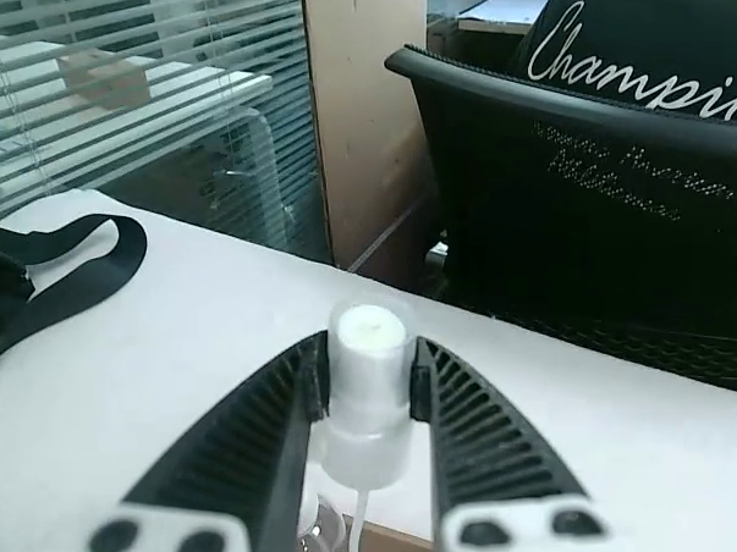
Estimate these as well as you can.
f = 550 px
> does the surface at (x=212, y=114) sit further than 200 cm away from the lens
nope
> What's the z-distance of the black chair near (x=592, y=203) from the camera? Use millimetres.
The depth is 498 mm.
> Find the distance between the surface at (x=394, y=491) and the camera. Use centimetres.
It's 37.4 cm away.
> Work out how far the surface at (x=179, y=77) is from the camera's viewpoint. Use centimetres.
I'd say 95.6 cm.
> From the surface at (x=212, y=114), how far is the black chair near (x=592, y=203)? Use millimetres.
That's roughly 773 mm.
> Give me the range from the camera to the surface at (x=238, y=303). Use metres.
The surface at (x=238, y=303) sits about 0.548 m away.
